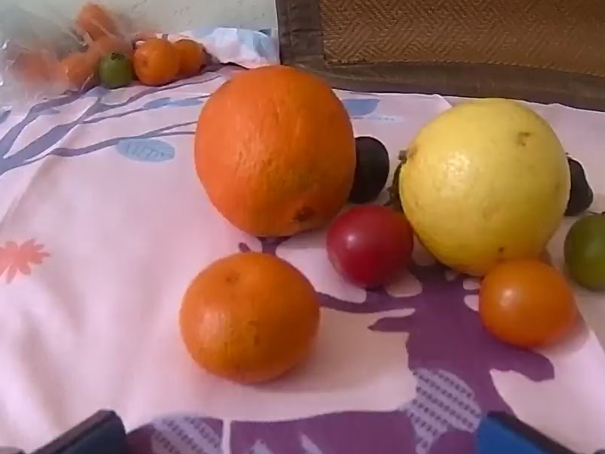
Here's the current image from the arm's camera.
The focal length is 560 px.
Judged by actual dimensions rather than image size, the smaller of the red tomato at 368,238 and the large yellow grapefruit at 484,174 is the red tomato.
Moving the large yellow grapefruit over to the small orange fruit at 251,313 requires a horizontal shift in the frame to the left.
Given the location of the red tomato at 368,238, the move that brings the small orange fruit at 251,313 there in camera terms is 36 millimeters right, 24 millimeters up and 38 millimeters forward.
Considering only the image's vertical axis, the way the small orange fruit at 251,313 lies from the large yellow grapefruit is down.
